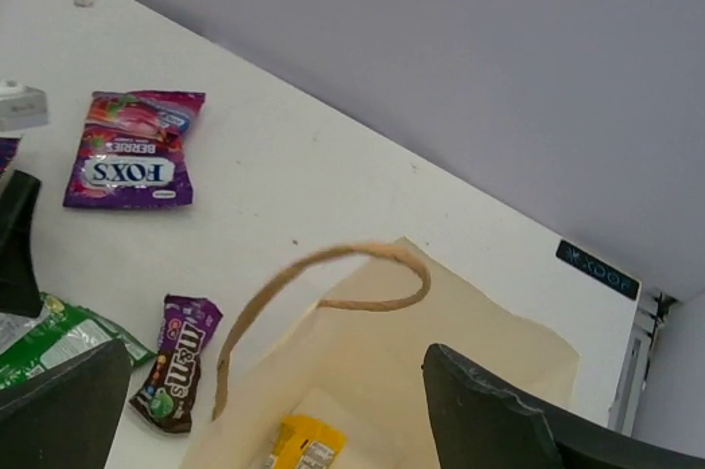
In the left-right direction, how far is the green-white packet from the fingers? Tell me briefly.
Looks like 24.5 centimetres to the left.

In the left-right direction, how far is the tan paper bag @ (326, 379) from the fingers? Tell me briefly.
Looks like 3.1 centimetres to the right.

How far forward is the green-white packet, measured from the fingertips along where the gripper points? Tell me briefly.
I'd say 16.2 centimetres.

How far does the TCP still need to travel forward to reach the level of the tan paper bag? Tell me briefly.
16.8 centimetres ahead.

